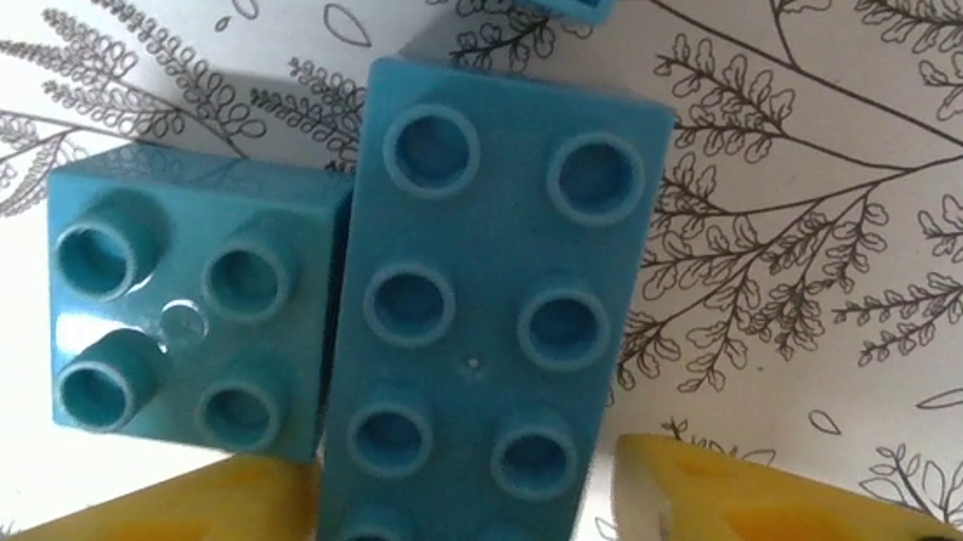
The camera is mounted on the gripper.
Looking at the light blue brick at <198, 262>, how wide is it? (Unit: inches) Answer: 1.2 in
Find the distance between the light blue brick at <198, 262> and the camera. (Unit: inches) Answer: 2.9 in
